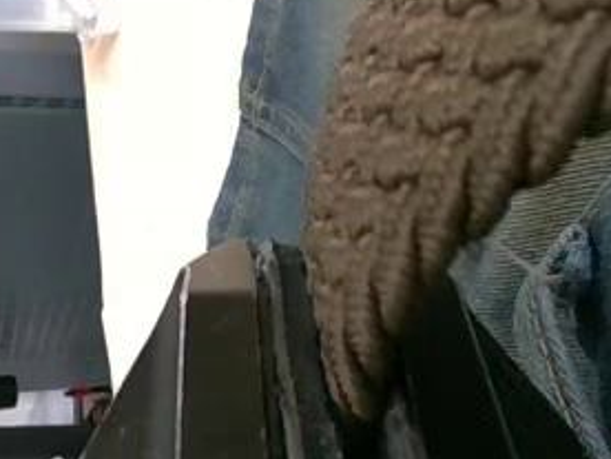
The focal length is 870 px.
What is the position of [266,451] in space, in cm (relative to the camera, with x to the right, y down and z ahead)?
(-0.3, 1.5, 6.0)

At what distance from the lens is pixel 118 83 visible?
2.187 feet

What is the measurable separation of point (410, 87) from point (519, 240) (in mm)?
119

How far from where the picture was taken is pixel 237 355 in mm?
67

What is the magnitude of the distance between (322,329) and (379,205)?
0.012m

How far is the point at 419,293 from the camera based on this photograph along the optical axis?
0.203ft

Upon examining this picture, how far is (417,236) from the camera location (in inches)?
2.41

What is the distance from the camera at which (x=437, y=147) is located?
0.203 feet

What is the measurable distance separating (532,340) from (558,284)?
1.3 cm

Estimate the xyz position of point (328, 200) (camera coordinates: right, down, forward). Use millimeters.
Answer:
(2, -2, 69)

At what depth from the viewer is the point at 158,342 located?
0.232 ft

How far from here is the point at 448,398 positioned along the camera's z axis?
6.4 centimetres

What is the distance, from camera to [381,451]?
0.210ft

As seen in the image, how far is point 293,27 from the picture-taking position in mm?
332

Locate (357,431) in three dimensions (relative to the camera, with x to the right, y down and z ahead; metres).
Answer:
(0.004, 0.015, 0.065)
